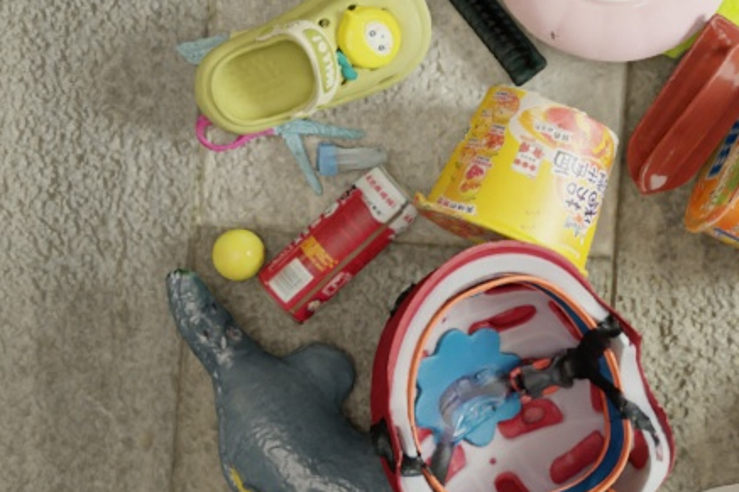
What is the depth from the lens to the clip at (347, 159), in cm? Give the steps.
Edges: (314, 158), (385, 162)
Physical size parallel to the image plane ≈ 5.5 cm
Size in the image = √((385 − 314)² + (162 − 158)²) = 71 px
Focal length ≈ 1550 px
Distance from the camera = focal length × physical size / size in the image = 1550 × 5.5 / 71 = 120.1 cm
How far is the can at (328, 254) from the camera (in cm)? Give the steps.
Edges: (276, 302), (400, 185)
Physical size parallel to the image plane ≈ 13.3 cm
Size in the image = √((400 − 276)² + (302 − 185)²) = 170 px
Distance from the camera = focal length × physical size / size in the image = 1550 × 13.3 / 170 = 121.3 cm
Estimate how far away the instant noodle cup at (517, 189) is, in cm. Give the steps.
Edges: (417, 199), (590, 250)
Physical size parallel to the image plane ≈ 13.5 cm
Size in the image = √((590 − 417)² + (250 − 199)²) = 180 px
Distance from the camera = focal length × physical size / size in the image = 1550 × 13.5 / 180 = 116.2 cm
